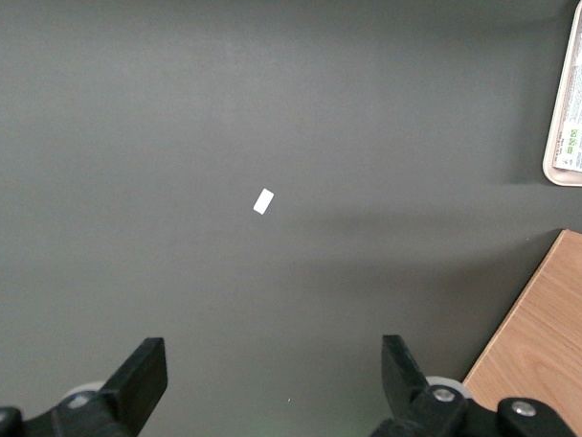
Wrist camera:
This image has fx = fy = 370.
Q1. From where the camera stands, is the spot at pixel 330,13 or the spot at pixel 244,290 closer?
A1. spot at pixel 330,13

Q2. Which one is less deep in the scene, the spot at pixel 566,147 or the spot at pixel 73,294?
A2. spot at pixel 566,147

Q3. In this image, which is closer: the spot at pixel 355,346 or the spot at pixel 304,126?
A3. spot at pixel 304,126

Q4. Estimate the distance that separates the spot at pixel 330,13 and the spot at pixel 73,294. Measure in cm. Just the number.
A4. 58.5

Q5. In three-dimensional space, how far apart are the spot at pixel 216,121 and the spot at pixel 566,147? Measure in cm. Just the number.
A5. 49.0

Q6. Say the depth of the spot at pixel 216,121. Measure in cm. Just the number.
A6. 53.9

